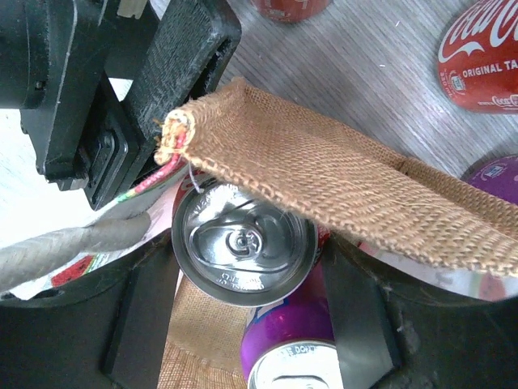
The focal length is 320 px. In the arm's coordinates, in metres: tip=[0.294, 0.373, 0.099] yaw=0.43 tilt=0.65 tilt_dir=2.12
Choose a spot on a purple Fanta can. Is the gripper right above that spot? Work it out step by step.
Purple Fanta can: pixel (497, 178)
Spot straight below the gripper: (250, 236)
Gap right in the image ~ 0.137 m
Gap up in the image ~ 0.021 m
Image right, in the arm's axes = (cos(yaw), sin(yaw)) = (cos(0.43), sin(0.43)) = (0.909, 0.417)
Image up, in the arm's axes = (-sin(yaw), cos(yaw)) = (-0.417, 0.909)
Move = gap right * image right + gap up * image up = 0.137 * (0.909, 0.417) + 0.021 * (-0.417, 0.909) = (0.116, 0.076) m
New position = tip + move = (0.294, 0.373) + (0.116, 0.076) = (0.410, 0.449) m
Length of the move = sqrt(0.116**2 + 0.076**2) = 0.139 m
Lined up (within 0.02 m)? 0.139 >= 0.02, so no
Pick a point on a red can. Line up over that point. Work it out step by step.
Red can: pixel (477, 56)
Spot straight below the gripper: (250, 236)
Gap right in the image ~ 0.105 m
Gap up in the image ~ 0.082 m
Image right, in the arm's axes = (cos(yaw), sin(yaw)) = (cos(0.43), sin(0.43)) = (0.909, 0.417)
Image up, in the arm's axes = (-sin(yaw), cos(yaw)) = (-0.417, 0.909)
Move = gap right * image right + gap up * image up = 0.105 * (0.909, 0.417) + 0.082 * (-0.417, 0.909) = (0.061, 0.118) m
New position = tip + move = (0.294, 0.373) + (0.061, 0.118) = (0.355, 0.491) m
Length of the move = sqrt(0.061**2 + 0.118**2) = 0.133 m
Lined up to begin with (within 0.02 m)? 0.133 >= 0.02, so no
